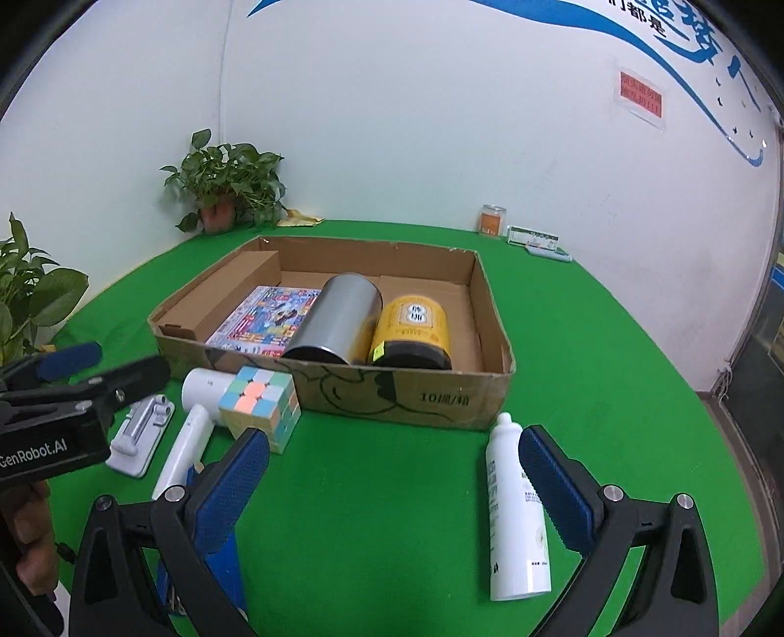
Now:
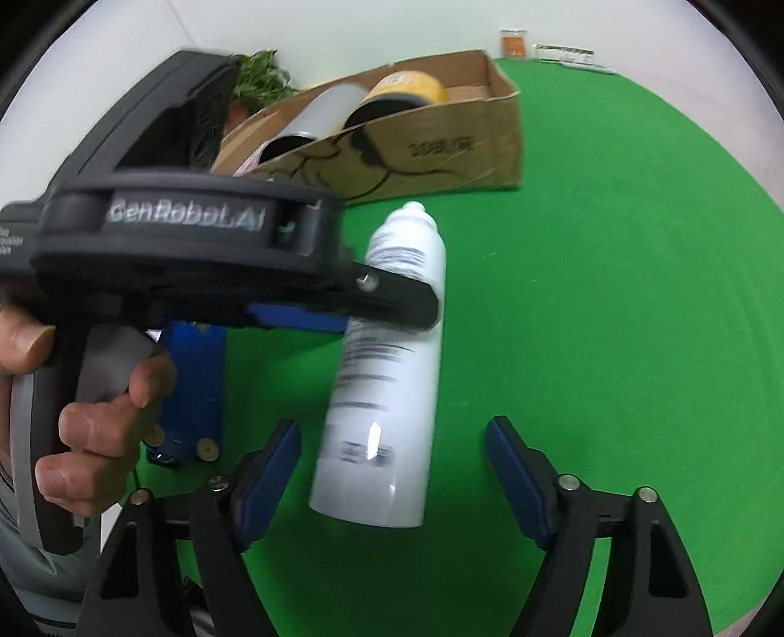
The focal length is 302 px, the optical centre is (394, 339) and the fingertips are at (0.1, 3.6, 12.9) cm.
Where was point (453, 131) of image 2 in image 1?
[459, 392]
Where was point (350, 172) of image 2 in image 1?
[363, 396]
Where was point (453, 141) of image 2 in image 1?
[455, 397]
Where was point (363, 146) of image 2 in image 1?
[383, 383]
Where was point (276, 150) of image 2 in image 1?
[305, 355]
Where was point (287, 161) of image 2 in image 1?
[312, 369]
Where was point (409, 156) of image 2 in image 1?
[417, 399]
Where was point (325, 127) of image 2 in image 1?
[345, 338]
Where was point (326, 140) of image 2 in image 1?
[355, 370]
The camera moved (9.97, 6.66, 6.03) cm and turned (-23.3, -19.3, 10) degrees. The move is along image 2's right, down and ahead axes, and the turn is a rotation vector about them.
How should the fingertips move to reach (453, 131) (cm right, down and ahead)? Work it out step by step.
Same point in image 1: (459, 392)
Lens distortion: too large to triangulate
Estimated depth ≈ 16.3 cm
Right of the camera ≈ 3.9 cm
Down from the camera ≈ -13.8 cm
Offset = (right, down, depth) − fingertips = (3.9, -13.8, 16.3) − (0.1, 3.6, 12.9) = (3.8, -17.4, 3.4) cm
Between the fingers? no
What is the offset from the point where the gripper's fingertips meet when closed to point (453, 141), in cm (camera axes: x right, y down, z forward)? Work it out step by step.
Same point in image 1: (455, 397)
Lens distortion: too large to triangulate
Estimated depth ≈ 17.1 cm
Right of the camera ≈ 4.0 cm
Down from the camera ≈ -13.5 cm
Offset = (right, down, depth) − fingertips = (4.0, -13.5, 17.1) − (0.1, 3.6, 12.9) = (3.9, -17.1, 4.2) cm
Between the fingers? no
